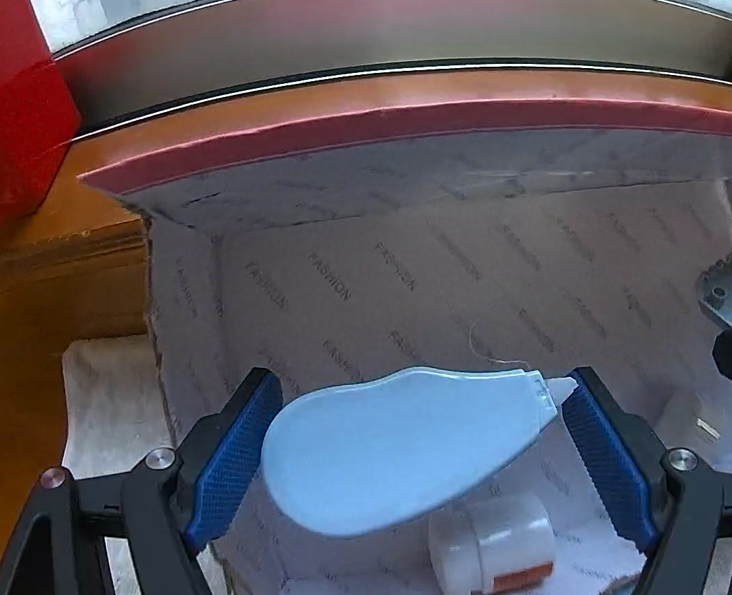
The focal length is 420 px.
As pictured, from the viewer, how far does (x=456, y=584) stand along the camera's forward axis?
128 mm

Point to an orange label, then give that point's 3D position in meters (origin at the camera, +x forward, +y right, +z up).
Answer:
(524, 578), at (0.126, 0.055, -0.108)

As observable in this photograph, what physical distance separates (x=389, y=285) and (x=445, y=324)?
0.027 metres

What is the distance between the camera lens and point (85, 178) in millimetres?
81

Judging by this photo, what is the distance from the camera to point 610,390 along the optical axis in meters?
0.166

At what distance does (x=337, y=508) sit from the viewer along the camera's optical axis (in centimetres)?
9.5

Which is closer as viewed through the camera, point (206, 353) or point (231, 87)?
point (206, 353)

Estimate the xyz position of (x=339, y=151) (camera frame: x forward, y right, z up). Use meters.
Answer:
(0.098, -0.007, 0.035)

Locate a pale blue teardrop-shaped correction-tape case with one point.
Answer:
(403,450)

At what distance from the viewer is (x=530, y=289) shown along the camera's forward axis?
0.552ft

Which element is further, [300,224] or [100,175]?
[300,224]

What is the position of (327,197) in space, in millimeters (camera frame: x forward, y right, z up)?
(143, -14, 34)

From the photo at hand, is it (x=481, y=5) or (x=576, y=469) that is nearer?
(x=576, y=469)

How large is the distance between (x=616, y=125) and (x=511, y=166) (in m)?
0.045

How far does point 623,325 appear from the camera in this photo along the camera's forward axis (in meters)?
0.167

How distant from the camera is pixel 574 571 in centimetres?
13.6

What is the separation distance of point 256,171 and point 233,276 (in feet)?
0.257

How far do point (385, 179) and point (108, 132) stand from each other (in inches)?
8.00

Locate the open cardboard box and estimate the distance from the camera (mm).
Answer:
(411, 273), 170 mm

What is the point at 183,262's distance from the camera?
0.141m
